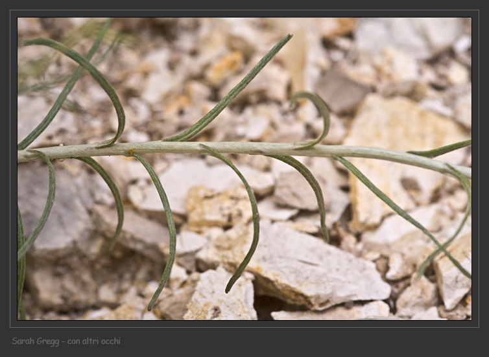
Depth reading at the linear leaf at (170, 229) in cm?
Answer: 9.9 centimetres
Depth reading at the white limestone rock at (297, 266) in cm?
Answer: 12.0 centimetres
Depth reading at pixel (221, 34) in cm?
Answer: 17.1 centimetres
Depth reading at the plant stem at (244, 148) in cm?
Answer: 10.4 centimetres
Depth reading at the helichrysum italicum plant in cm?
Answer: 10.4 centimetres
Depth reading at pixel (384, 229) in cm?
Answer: 13.3 centimetres
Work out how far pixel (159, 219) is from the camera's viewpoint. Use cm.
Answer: 13.9 centimetres
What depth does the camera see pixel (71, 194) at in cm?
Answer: 14.0 centimetres
